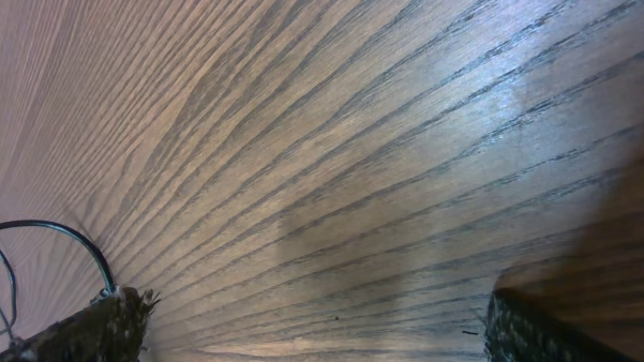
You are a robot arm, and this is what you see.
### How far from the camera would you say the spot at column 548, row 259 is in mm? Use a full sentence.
Along the camera's viewing axis, the spot at column 548, row 259 is 87 mm out.

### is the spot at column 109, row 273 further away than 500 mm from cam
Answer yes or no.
no

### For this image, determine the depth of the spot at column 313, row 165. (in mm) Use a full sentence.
The depth of the spot at column 313, row 165 is 123 mm.

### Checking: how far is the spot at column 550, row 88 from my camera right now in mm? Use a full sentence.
The depth at the spot at column 550, row 88 is 79 mm.

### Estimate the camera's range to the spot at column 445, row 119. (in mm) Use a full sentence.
From the lens, the spot at column 445, row 119 is about 94 mm away.

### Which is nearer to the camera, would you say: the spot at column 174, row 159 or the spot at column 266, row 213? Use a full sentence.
Weighing the spot at column 174, row 159 against the spot at column 266, row 213 for camera distance, the nearer is the spot at column 266, row 213.

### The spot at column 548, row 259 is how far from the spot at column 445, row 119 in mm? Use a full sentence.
The spot at column 445, row 119 and the spot at column 548, row 259 are 44 mm apart.

